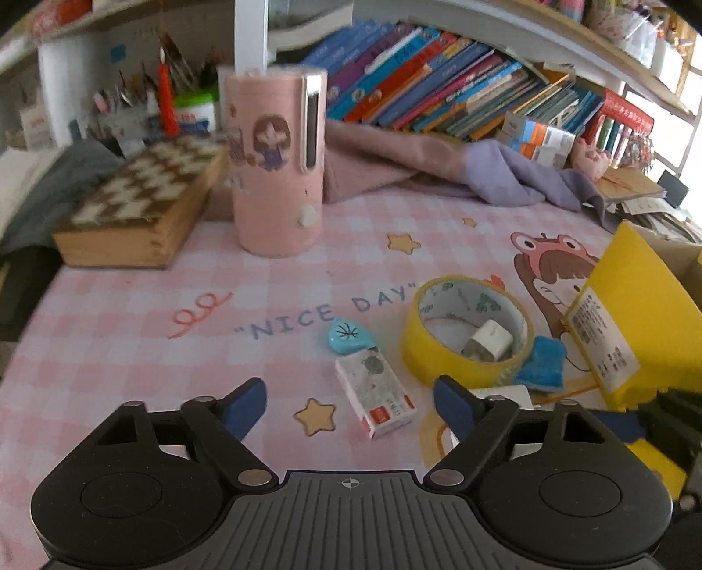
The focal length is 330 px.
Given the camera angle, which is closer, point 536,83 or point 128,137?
point 536,83

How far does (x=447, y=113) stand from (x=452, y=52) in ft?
0.38

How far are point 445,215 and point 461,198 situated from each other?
0.227 feet

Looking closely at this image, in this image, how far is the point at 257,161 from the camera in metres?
0.23

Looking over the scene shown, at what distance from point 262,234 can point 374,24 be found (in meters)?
0.40

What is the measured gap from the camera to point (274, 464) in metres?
0.17

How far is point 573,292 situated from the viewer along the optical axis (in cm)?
31.3

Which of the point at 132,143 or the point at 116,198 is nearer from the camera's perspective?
the point at 116,198

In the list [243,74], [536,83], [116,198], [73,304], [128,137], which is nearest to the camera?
[243,74]

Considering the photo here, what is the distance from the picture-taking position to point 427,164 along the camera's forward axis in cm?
38.8

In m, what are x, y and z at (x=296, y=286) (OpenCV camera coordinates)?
(-0.048, -0.013, 0.277)

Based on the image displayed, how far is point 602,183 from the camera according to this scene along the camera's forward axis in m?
0.48

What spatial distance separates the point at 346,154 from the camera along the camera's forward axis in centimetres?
38.0

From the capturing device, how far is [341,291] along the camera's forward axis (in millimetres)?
277

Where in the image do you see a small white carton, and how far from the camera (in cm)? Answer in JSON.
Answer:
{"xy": [374, 399], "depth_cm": 19.4}

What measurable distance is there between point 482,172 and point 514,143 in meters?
0.15

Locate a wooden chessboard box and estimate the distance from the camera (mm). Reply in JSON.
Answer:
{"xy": [141, 206], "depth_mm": 264}

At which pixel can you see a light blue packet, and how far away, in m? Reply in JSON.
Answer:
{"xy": [347, 336], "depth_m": 0.231}

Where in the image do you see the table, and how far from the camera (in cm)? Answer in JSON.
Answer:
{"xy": [110, 333], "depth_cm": 21.9}

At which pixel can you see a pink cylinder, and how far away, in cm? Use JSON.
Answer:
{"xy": [277, 162], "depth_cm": 23.3}

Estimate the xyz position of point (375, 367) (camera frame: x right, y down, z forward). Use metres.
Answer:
(0.015, 0.042, 0.210)

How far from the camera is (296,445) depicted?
0.18m
